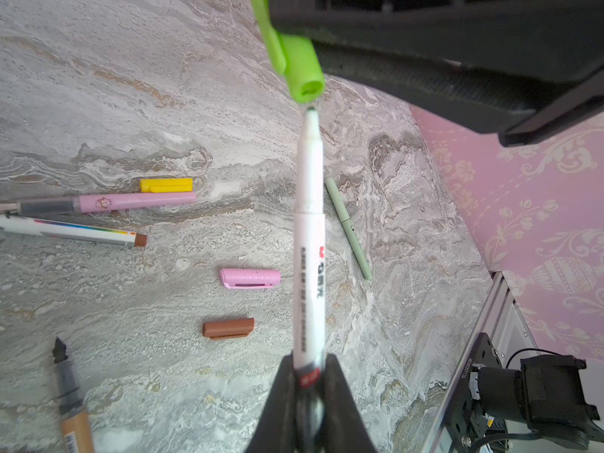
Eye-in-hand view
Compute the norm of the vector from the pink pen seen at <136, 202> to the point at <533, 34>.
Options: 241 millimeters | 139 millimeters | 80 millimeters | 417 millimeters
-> 241 millimeters
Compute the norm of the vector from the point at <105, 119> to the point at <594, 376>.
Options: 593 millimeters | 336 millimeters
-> 593 millimeters
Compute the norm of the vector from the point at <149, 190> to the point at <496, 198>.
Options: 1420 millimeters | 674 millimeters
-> 674 millimeters
